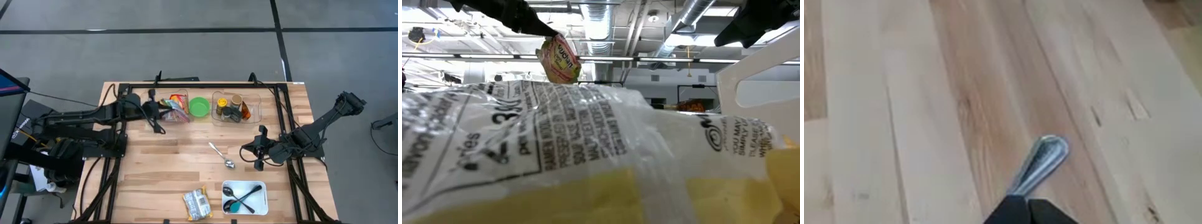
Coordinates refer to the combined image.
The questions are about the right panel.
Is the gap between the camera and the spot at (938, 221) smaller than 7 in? no
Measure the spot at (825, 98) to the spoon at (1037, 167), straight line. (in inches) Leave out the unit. 6
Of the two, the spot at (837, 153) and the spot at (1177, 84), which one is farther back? spot at (1177, 84)
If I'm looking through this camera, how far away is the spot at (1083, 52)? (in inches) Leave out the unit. 16
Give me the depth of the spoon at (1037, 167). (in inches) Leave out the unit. 13
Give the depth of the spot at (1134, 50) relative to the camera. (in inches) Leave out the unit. 16
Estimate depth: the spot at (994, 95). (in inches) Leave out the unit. 14
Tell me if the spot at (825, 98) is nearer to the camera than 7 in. no
